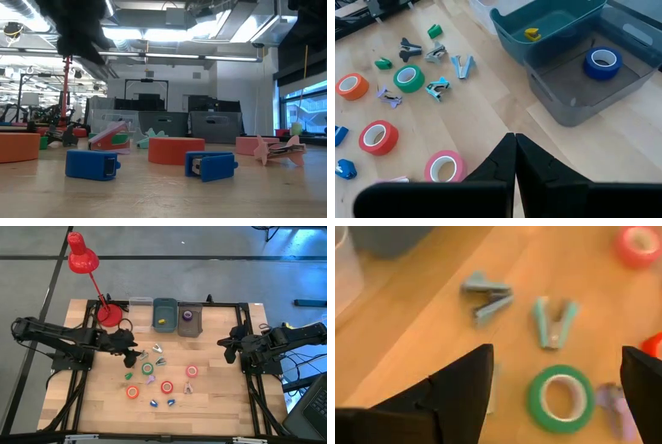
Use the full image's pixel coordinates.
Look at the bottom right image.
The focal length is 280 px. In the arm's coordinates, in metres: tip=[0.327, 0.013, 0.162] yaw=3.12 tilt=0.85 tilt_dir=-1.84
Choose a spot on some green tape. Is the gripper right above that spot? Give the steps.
Green tape: pixel (560, 398)
Spot straight below the gripper: (493, 408)
Offset right in the picture: about 0.067 m
Offset up in the picture: about 0.010 m
Picture right, in the arm's axes = (cos(yaw), sin(yaw)) = (cos(3.12), sin(3.12)) = (-1.000, 0.022)
Picture up, in the arm's axes = (-sin(yaw), cos(yaw)) = (-0.022, -1.000)
Move = offset right * picture right + offset up * picture up = 0.067 * (-1.000, 0.022) + 0.010 * (-0.022, -1.000) = (-0.067, -0.009) m
Target = tip + move = (0.327, 0.013) + (-0.067, -0.009) = (0.260, 0.004) m
Distance to move = sqrt((-0.067)^2 + (-0.009)^2) = 0.068 m
Lined up (within 0.02 m)? 0.068 >= 0.02, so no
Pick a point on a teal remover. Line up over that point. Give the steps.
Teal remover: pixel (554, 337)
Spot straight below the gripper: (493, 408)
Offset right in the picture: about 0.057 m
Offset up in the picture: about 0.070 m
Picture right, in the arm's axes = (cos(yaw), sin(yaw)) = (cos(3.12), sin(3.12)) = (-1.000, 0.022)
Picture up, in the arm's axes = (-sin(yaw), cos(yaw)) = (-0.022, -1.000)
Move = offset right * picture right + offset up * picture up = 0.057 * (-1.000, 0.022) + 0.070 * (-0.022, -1.000) = (-0.059, -0.069) m
Target = tip + move = (0.327, 0.013) + (-0.059, -0.069) = (0.268, -0.056) m
Distance to move = sqrt((-0.059)^2 + (-0.069)^2) = 0.091 m
Lined up already (within 0.02 m)? 0.091 >= 0.02, so no
